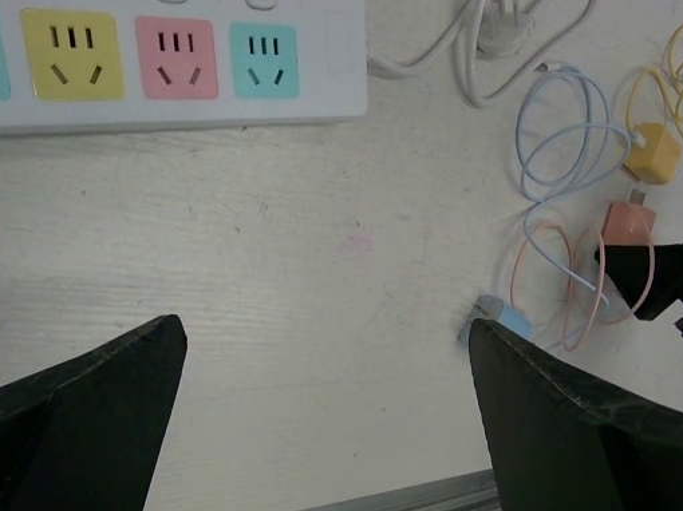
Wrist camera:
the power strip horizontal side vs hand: left
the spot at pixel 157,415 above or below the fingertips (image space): below
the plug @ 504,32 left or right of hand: right
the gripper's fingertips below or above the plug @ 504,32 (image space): below
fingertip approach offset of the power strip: 123 millimetres
